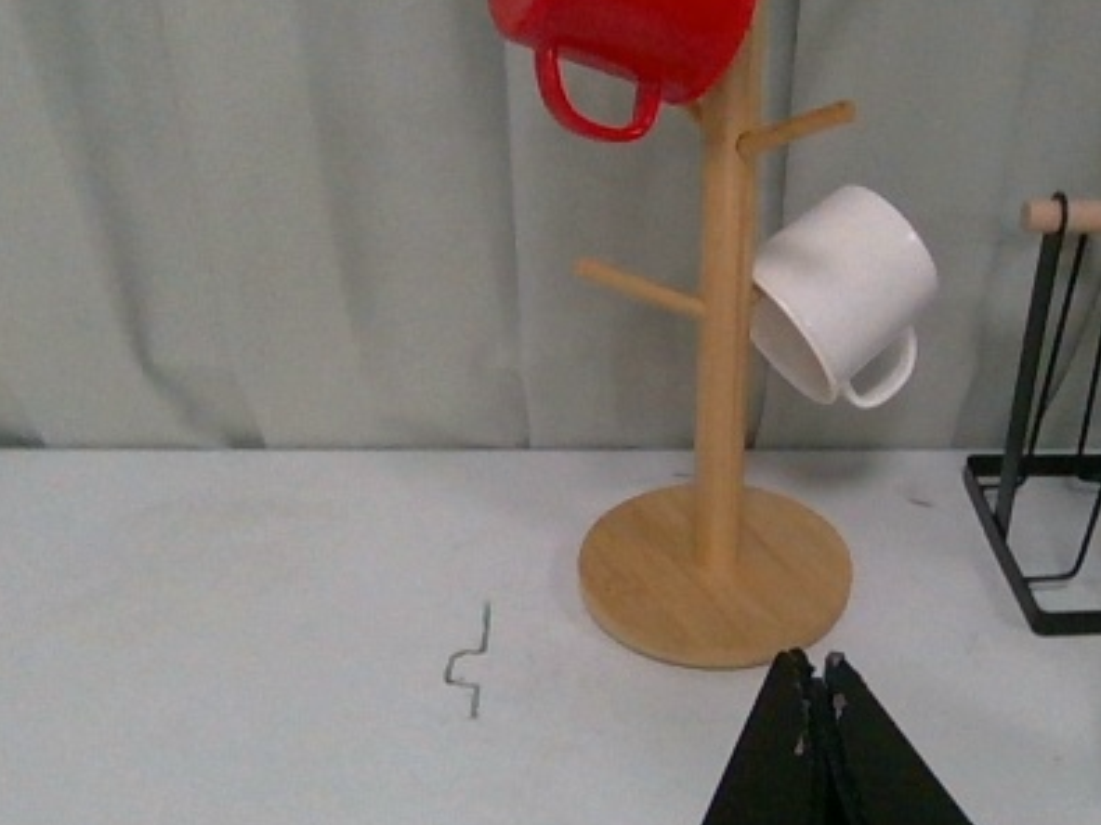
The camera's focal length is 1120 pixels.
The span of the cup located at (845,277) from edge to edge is 8cm.
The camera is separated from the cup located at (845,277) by 44cm.
